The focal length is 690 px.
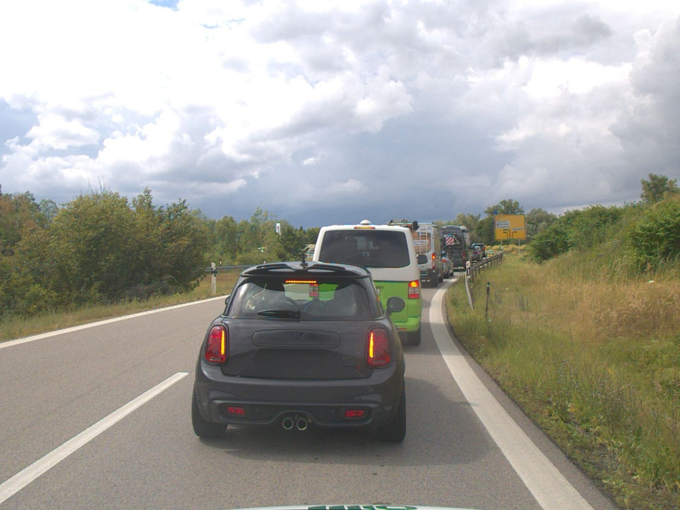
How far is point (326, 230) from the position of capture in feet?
36.4

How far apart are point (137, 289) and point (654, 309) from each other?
2094 cm

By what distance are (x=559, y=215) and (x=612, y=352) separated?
66.3 meters

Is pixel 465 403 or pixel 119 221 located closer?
pixel 465 403

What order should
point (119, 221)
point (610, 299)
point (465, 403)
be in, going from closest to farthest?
1. point (465, 403)
2. point (610, 299)
3. point (119, 221)

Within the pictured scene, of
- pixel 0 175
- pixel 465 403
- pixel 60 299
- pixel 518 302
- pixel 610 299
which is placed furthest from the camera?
pixel 0 175

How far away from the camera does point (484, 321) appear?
44.6 feet

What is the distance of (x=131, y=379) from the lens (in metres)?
8.21

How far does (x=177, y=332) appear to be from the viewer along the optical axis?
512 inches

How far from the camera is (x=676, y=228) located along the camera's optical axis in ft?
77.4

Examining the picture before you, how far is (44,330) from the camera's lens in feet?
42.8

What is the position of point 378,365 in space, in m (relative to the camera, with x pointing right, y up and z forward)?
(0.29, -0.78, 5.10)

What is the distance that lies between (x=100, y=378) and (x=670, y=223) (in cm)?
2148

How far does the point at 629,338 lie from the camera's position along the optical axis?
38.8 feet

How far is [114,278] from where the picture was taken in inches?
1162

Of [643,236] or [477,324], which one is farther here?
[643,236]

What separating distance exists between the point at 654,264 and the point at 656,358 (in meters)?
14.7

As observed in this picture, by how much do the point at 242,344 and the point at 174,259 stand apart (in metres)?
26.3

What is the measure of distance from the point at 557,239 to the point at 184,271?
156 ft

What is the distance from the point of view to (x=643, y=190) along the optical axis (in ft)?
251

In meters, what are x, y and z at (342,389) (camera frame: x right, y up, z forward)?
(0.02, -0.97, 5.20)

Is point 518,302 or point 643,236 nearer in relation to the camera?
point 518,302

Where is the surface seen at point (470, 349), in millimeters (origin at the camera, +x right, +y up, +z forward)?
(2105, -1451, 11149)
